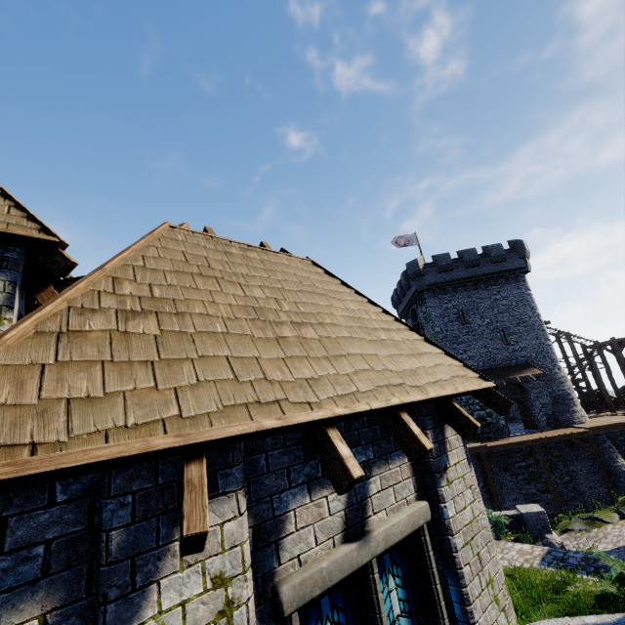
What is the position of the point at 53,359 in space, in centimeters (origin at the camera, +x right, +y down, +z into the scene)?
(-182, 33, 219)

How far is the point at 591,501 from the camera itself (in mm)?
23641

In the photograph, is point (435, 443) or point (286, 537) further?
point (435, 443)

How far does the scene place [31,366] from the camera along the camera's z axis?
6.88 ft

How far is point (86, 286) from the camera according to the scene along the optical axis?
292 centimetres

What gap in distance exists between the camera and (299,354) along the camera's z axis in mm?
3652

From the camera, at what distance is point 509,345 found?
93.4 feet

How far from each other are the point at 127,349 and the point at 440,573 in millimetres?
4622

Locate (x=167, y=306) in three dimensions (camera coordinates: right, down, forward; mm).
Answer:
(-1504, -66, 3240)

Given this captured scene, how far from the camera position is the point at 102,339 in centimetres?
254

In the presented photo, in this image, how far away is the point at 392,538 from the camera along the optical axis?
3488 millimetres

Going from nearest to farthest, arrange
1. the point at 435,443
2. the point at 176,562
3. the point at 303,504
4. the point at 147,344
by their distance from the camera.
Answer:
the point at 176,562, the point at 147,344, the point at 303,504, the point at 435,443

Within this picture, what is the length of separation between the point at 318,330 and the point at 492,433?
28.7 metres

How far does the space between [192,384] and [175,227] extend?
3235 mm

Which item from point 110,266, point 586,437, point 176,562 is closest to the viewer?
point 176,562

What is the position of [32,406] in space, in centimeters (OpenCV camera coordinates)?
(-169, 57, 189)

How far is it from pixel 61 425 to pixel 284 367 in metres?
1.90

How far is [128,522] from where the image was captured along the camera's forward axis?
204cm

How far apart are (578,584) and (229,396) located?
13003 mm

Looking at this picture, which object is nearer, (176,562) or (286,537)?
(176,562)

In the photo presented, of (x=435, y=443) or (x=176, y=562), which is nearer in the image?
(x=176, y=562)

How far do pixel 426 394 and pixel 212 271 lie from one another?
3353 millimetres

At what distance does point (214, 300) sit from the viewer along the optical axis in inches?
148
